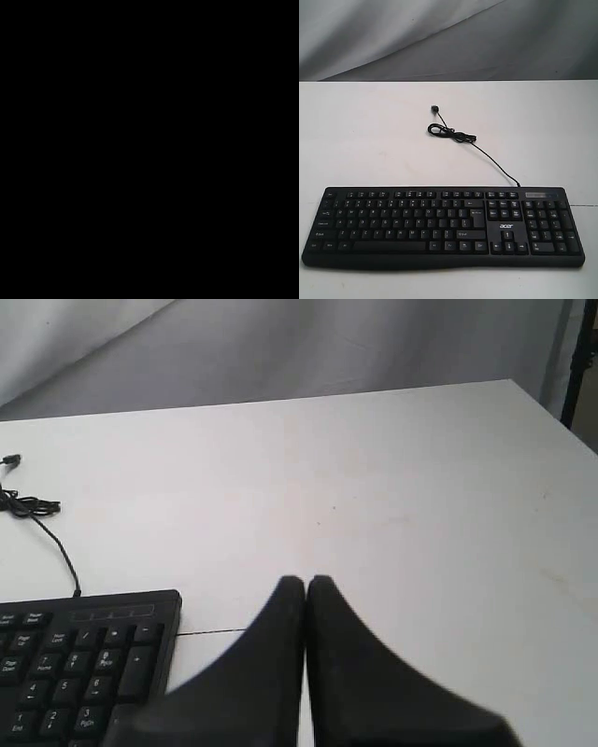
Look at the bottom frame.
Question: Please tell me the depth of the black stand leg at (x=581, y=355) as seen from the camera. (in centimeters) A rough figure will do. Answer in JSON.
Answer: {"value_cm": 83}

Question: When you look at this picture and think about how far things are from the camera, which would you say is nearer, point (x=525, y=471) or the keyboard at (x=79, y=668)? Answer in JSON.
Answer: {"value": "keyboard at (x=79, y=668)"}

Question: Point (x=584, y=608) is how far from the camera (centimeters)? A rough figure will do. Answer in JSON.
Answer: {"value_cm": 33}

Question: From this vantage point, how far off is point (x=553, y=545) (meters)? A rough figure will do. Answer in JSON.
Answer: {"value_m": 0.38}

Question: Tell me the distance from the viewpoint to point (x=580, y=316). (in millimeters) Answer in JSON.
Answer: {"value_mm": 815}

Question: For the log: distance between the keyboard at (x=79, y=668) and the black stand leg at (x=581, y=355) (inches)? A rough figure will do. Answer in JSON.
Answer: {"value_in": 36}

